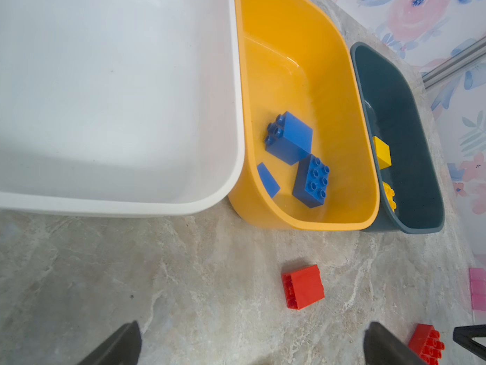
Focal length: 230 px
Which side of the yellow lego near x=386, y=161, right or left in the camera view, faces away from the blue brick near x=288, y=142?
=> Right
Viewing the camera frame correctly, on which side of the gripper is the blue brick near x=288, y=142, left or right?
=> Right
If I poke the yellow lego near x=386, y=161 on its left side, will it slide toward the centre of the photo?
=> No
